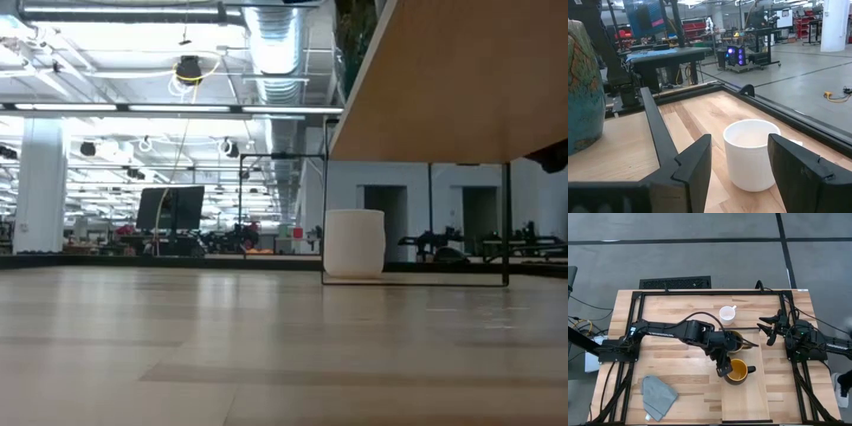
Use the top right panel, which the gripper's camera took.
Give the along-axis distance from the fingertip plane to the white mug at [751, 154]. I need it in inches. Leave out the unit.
5.2
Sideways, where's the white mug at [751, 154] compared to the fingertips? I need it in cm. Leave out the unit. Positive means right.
3.1
